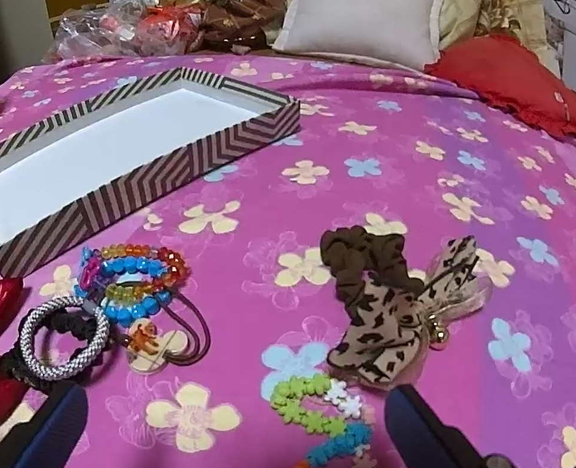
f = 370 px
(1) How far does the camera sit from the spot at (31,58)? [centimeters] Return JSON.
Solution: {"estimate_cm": 124.1}
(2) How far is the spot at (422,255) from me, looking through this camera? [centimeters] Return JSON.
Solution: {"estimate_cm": 25.6}
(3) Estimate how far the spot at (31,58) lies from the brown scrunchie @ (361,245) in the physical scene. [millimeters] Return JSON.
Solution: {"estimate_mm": 1789}
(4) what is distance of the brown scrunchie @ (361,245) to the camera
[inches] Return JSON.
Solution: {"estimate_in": 9.3}
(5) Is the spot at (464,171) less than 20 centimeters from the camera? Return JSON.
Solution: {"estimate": false}
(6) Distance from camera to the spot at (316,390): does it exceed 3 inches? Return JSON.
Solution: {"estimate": true}
